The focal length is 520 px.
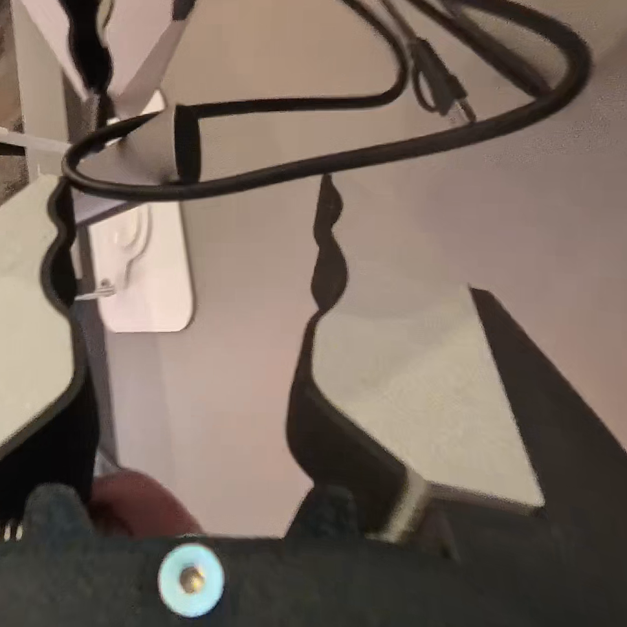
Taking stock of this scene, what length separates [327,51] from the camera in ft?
1.02

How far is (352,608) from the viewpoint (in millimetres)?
55

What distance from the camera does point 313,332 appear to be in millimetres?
85

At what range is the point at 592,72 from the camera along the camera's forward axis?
23.9 centimetres

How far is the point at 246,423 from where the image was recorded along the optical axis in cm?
42.4

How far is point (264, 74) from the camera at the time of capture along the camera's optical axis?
0.34 meters

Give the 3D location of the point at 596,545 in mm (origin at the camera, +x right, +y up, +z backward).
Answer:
(28, -23, -69)

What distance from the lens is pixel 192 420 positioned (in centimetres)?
46.9

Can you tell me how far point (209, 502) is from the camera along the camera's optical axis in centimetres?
47.1

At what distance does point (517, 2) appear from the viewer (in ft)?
0.81
